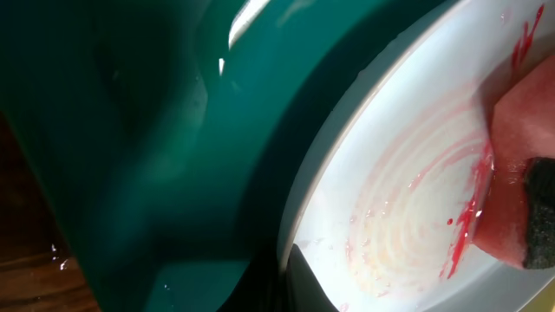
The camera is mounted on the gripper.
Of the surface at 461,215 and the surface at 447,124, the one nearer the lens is the surface at 447,124.
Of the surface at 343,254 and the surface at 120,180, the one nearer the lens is the surface at 120,180.
